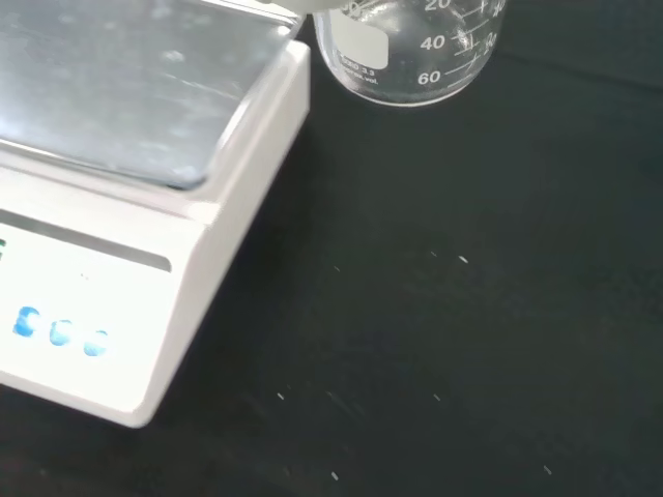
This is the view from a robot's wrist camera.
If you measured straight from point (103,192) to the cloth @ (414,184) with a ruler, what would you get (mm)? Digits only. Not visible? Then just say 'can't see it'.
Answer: can't see it
Could you tell me how far apart point (179,106) and point (192,288) really are (mm)? Digits only.
Answer: 93
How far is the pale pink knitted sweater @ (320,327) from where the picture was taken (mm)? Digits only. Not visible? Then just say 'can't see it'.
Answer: can't see it
Find the balance. Give the pixel, then the depth in mm. Not visible? Then just say 'can't see it'.
Answer: (124,104), 315 millimeters
